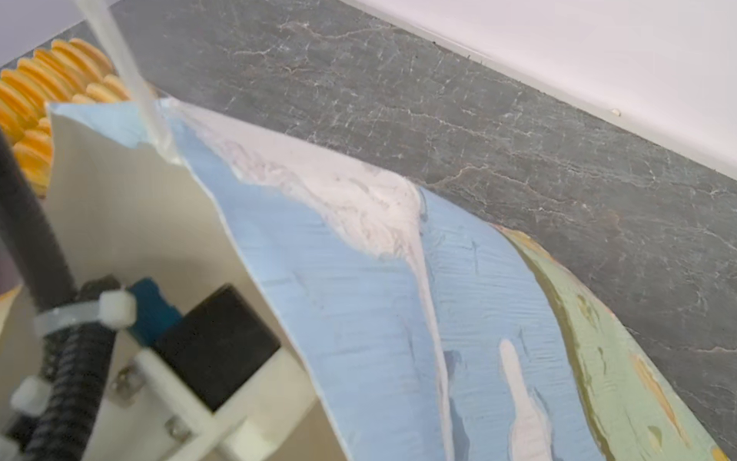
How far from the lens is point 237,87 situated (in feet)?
1.939

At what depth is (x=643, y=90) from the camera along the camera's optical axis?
0.503 m

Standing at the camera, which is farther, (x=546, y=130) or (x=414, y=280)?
(x=546, y=130)

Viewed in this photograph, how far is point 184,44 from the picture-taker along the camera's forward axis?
2.118 ft

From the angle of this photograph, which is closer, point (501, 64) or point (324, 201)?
point (324, 201)

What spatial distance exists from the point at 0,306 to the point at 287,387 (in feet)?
1.155

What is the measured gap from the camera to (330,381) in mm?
91

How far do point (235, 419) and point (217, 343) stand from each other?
21mm

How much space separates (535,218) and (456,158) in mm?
96

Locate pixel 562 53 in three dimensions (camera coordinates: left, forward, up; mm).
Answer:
(-206, 544, 171)

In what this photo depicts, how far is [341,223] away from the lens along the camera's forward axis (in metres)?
0.116

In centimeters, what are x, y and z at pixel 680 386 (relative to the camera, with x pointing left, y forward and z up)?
(-22.7, 34.0, -10.5)

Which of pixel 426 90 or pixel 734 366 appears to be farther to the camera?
pixel 426 90

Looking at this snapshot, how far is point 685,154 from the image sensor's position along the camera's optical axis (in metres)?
0.475

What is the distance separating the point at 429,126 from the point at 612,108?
0.189 meters

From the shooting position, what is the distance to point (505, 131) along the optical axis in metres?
0.514

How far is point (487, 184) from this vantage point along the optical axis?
47.5 centimetres
